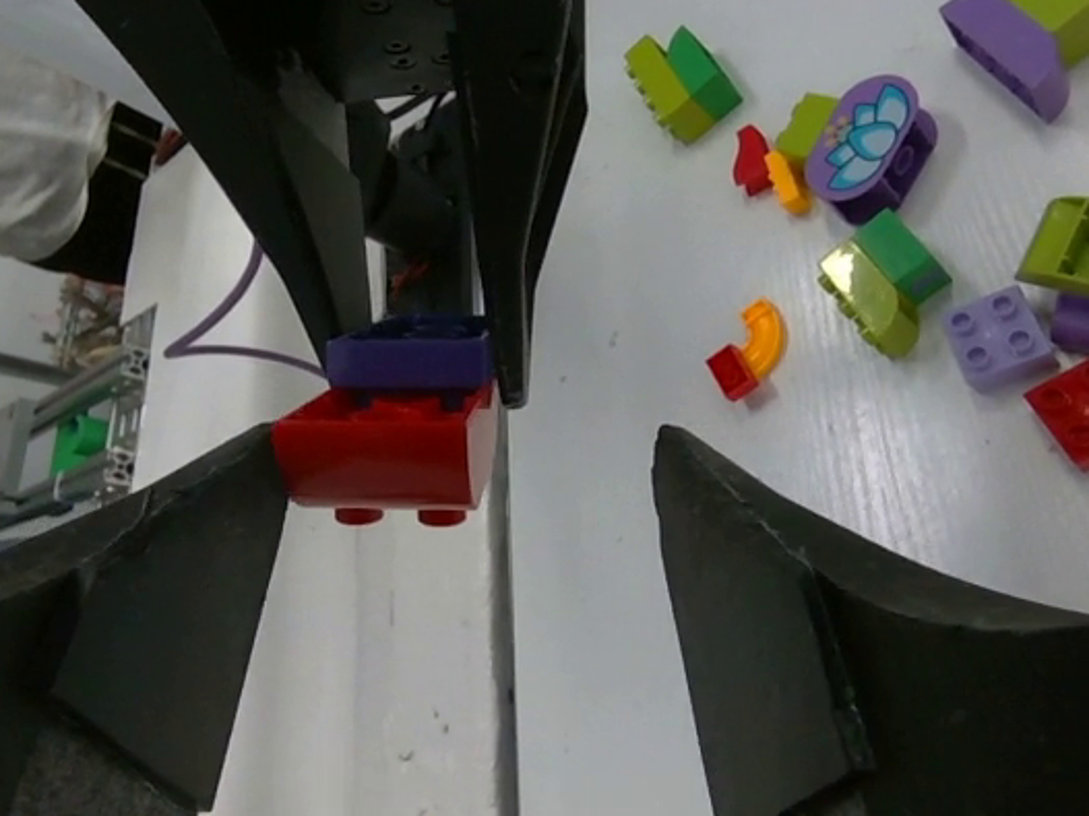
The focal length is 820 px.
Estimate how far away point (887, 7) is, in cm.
41.4
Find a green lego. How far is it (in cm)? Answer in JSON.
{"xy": [1067, 5], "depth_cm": 32.5}
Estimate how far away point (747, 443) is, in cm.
40.0
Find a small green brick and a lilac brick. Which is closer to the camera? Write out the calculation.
Small green brick: at (713, 91), depth ~ 44.9 cm
Lilac brick: at (999, 339), depth ~ 31.9 cm
Compare the depths: 31.9 < 44.9
Answer: lilac brick
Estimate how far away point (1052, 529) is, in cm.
30.5
